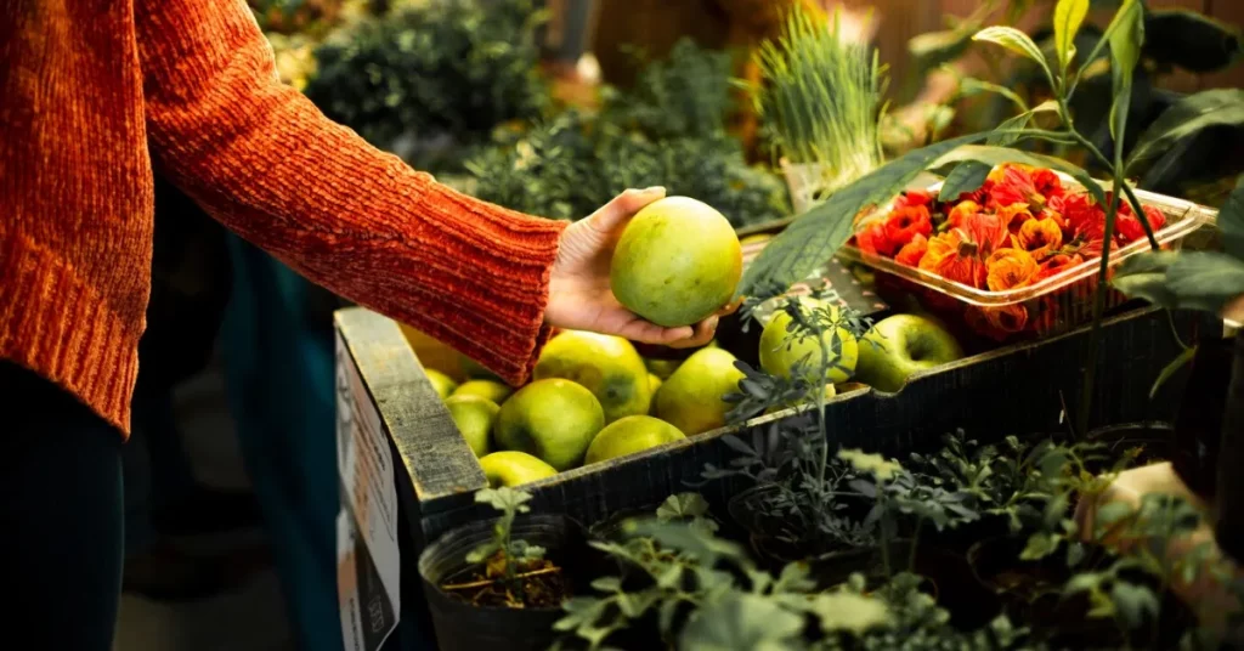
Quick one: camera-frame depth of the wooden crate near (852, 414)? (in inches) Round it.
It's roughly 37 inches from the lens.

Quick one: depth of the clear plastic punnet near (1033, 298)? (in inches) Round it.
It's roughly 38 inches from the lens.

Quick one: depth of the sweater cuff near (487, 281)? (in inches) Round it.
It's roughly 39 inches from the lens.

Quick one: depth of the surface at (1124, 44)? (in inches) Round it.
It's roughly 33 inches from the lens.

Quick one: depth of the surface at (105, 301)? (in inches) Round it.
It's roughly 34 inches from the lens.

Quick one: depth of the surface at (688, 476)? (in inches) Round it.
It's roughly 36 inches from the lens.

